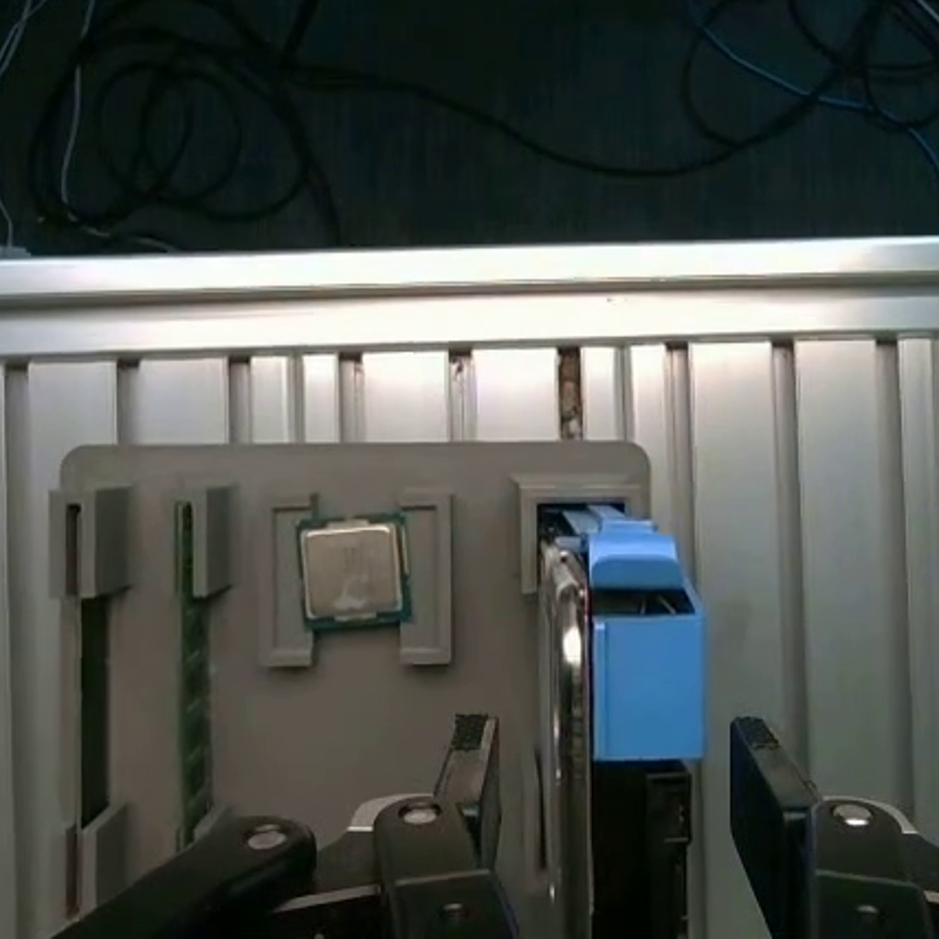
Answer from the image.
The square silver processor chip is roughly 3.3 cm across.
